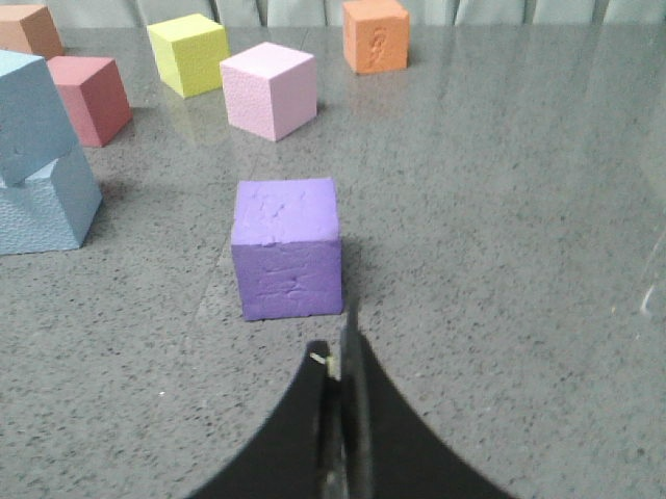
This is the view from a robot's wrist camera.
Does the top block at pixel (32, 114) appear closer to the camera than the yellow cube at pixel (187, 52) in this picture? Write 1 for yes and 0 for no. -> 1
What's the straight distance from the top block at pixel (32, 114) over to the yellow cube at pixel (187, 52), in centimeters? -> 23.3 centimeters.
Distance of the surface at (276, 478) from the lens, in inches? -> 2.6 inches.
